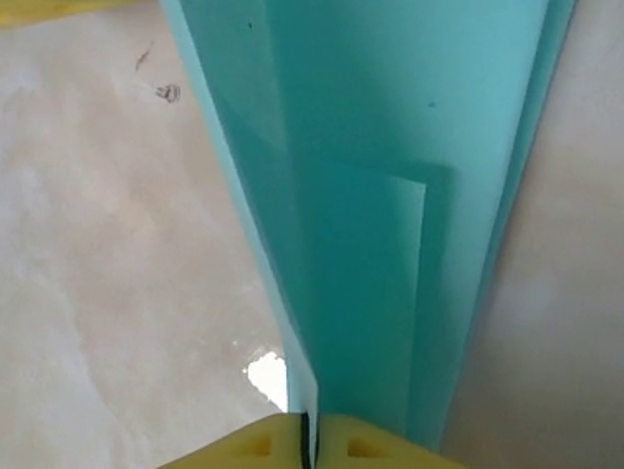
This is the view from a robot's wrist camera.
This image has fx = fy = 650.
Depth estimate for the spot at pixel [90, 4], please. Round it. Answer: 9cm
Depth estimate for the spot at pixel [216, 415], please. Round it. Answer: 11cm
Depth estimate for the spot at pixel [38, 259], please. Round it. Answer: 13cm
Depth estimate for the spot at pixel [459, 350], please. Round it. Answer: 9cm
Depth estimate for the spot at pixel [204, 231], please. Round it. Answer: 11cm
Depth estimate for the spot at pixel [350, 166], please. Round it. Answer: 10cm
